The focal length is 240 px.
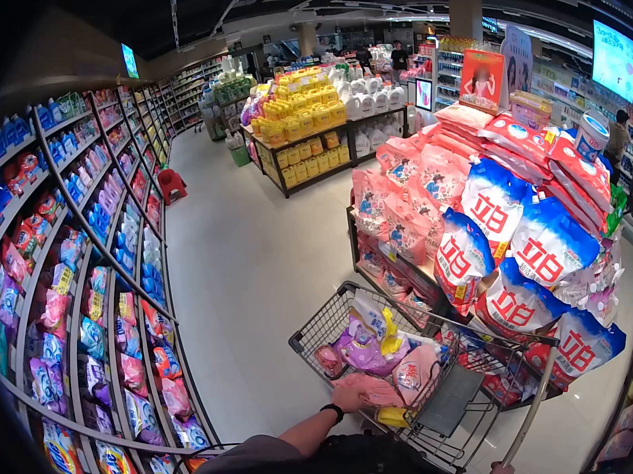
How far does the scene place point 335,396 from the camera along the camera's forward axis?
0.595 meters

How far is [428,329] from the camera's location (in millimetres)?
1339

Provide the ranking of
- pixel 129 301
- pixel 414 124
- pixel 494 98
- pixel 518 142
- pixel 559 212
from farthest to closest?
pixel 414 124, pixel 129 301, pixel 494 98, pixel 518 142, pixel 559 212

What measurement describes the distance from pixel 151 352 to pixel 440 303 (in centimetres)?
188.0

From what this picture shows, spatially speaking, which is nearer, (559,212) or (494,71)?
(559,212)

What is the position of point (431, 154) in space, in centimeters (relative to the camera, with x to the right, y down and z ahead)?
(51.3, -37.6, 97.0)

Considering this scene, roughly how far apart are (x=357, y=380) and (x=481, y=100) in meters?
1.308

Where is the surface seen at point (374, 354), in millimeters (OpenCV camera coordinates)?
(221, 468, 865)

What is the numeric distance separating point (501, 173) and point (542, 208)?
0.216 meters

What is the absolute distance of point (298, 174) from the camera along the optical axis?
2.699 meters

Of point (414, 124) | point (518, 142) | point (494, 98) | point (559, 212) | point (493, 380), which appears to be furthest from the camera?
point (414, 124)

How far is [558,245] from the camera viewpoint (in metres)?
0.546

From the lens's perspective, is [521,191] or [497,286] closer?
[521,191]

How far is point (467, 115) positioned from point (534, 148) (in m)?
0.347

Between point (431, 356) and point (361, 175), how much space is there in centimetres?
91.6

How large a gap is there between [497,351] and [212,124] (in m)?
6.412

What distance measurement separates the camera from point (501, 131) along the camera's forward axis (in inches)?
27.04

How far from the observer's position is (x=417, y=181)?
1.055m

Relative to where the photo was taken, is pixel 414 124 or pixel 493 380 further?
pixel 414 124

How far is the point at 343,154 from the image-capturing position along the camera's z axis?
2985 mm

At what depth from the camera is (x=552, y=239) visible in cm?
56.8

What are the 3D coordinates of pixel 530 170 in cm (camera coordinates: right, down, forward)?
(83.0, -26.2, 65.1)

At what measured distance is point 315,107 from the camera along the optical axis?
2.508 meters
